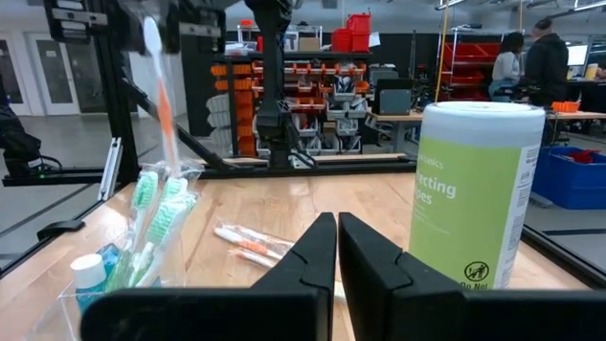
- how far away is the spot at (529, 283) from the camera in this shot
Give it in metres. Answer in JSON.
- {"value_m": 0.369}
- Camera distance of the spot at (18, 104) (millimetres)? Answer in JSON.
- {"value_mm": 4462}
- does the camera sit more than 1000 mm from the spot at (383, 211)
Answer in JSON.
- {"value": false}
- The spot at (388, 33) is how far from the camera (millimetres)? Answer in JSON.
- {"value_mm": 4685}
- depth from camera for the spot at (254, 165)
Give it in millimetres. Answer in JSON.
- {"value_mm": 797}
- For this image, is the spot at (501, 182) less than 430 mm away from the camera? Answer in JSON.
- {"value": true}
